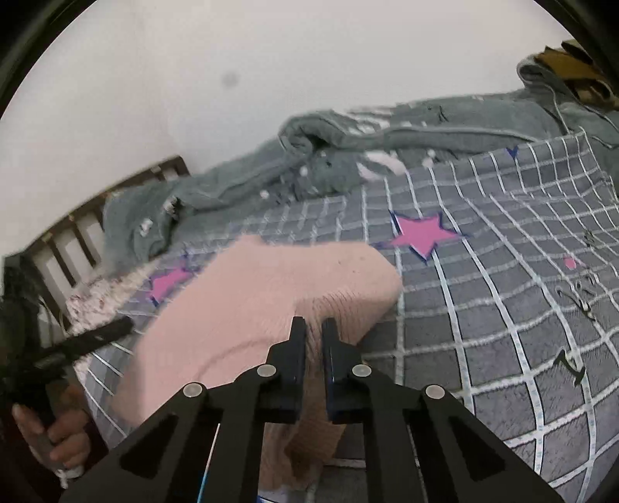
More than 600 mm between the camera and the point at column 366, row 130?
no
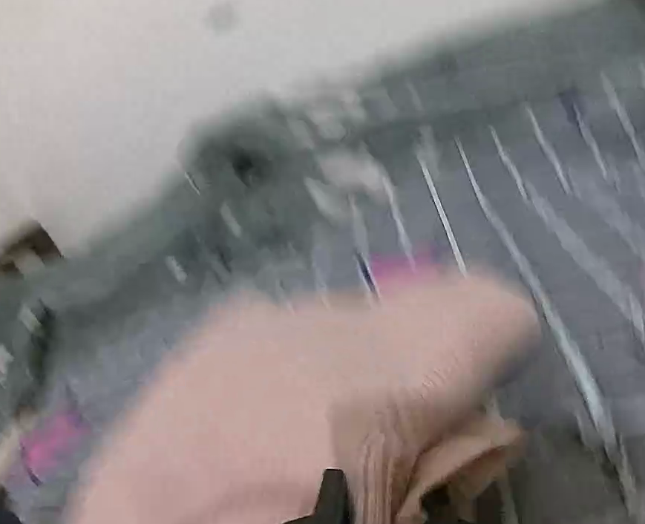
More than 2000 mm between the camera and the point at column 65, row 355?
no
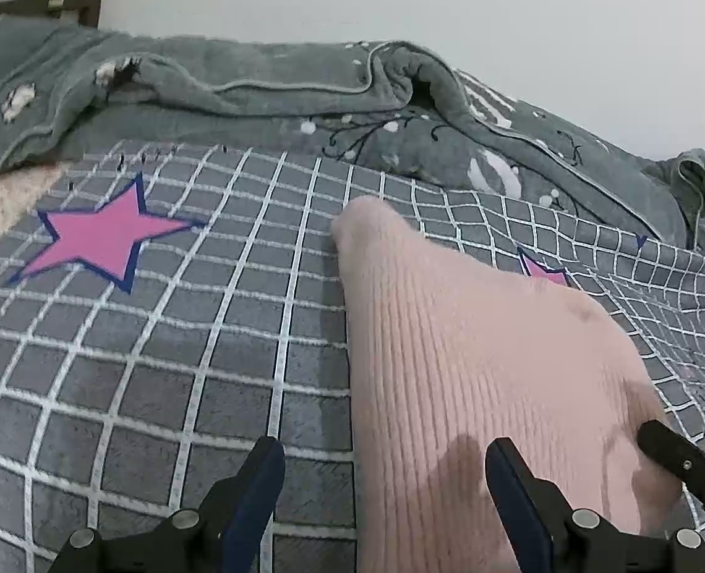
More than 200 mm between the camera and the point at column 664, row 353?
yes
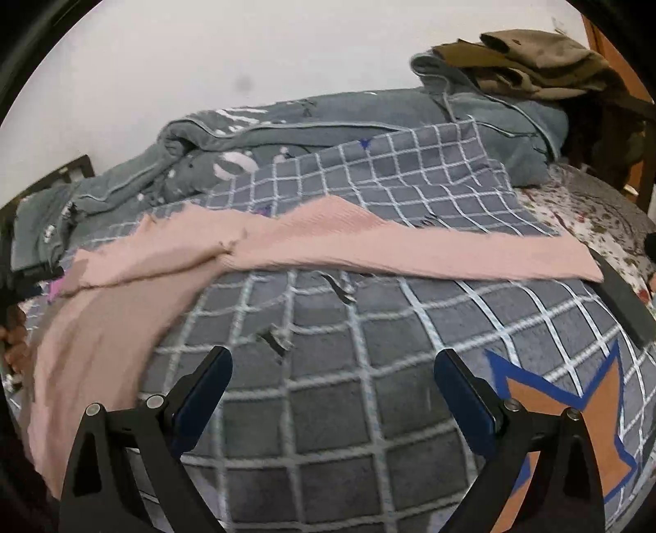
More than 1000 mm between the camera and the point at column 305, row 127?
no
